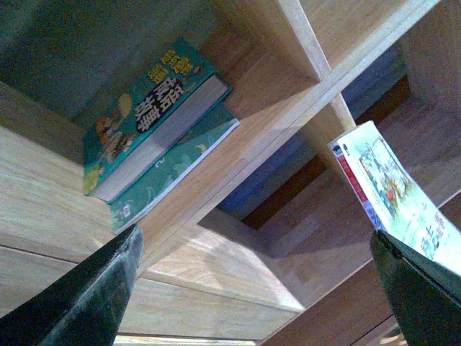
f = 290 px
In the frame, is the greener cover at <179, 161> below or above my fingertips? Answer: above
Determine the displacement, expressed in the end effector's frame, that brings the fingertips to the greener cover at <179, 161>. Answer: 7.6 cm left, then 10.6 cm down, then 26.6 cm forward
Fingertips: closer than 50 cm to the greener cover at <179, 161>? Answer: yes
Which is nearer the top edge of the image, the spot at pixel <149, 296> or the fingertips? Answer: the fingertips
